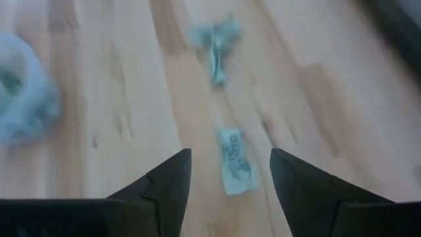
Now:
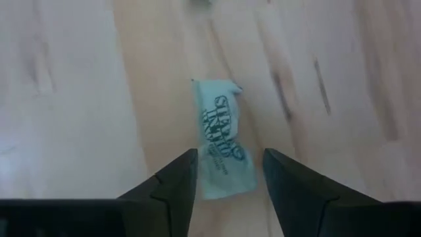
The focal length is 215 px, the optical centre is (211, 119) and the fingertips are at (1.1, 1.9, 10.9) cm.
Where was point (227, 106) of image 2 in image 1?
[237, 141]
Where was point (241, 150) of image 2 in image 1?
[247, 165]
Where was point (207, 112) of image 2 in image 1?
[226, 145]
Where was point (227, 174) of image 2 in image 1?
[239, 179]
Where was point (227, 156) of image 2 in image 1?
[239, 169]
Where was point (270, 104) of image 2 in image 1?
[262, 140]
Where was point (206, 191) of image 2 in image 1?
[228, 189]
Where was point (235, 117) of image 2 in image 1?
[242, 147]
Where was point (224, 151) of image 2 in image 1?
[237, 166]
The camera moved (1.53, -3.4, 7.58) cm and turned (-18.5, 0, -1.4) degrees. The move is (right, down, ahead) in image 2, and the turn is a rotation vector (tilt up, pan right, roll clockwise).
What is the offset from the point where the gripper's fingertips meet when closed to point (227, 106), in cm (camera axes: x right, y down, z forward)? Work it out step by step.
In image 1: (237, 141)
Lens distortion: small
Without the rotation = (237, 141) rotated by (18.5, 0, 1.4) degrees = (238, 71)
Disparity in y = 71 - 106 = -35 px
Pixels from centre = 71 - 119 = -48 px
Depth = (focal length · move down - pixels from centre · move ahead) / disparity = (215 · (-3.4) - (-48) · 7.58) / (-35) = (-731 - (-363.84)) / (-35) = -367.16 / (-35) = 10.5 cm
Right of the camera = (x - centre x) · depth / focal length = (227 - 211) · 10.5 / 215 = 0.8 cm
Down from the camera = (y - centre y) · depth / focal length = (106 - 119) · 10.5 / 215 = -0.6 cm
Offset = (right, down, depth) - fingertips = (0.8, -0.6, 10.5) - (1.1, 1.9, 10.9) = (-0.3, -2.5, -0.4) cm
Is that point where the fingertips would close? no
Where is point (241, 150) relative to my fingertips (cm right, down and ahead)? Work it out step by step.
In image 1: (247, 165)
Lens distortion: small
Without the rotation = (247, 165) rotated by (18.5, 0, 1.4) degrees = (246, 96)
Disparity in y = 96 - 150 = -54 px
Pixels from centre = 96 - 119 = -23 px
Depth = (focal length · move down - pixels from centre · move ahead) / disparity = (215 · (-3.4) - (-23) · 7.58) / (-54) = (-731 - (-174.34)) / (-54) = -556.66 / (-54) = 10.3 cm
Right of the camera = (x - centre x) · depth / focal length = (241 - 211) · 10.3 / 215 = 1.4 cm
Down from the camera = (y - centre y) · depth / focal length = (150 - 119) · 10.3 / 215 = 1.5 cm
Offset = (right, down, depth) - fingertips = (1.4, 1.5, 10.3) - (1.1, 1.9, 10.9) = (0.3, -0.4, -0.6) cm
Is that point where the fingertips would close? yes
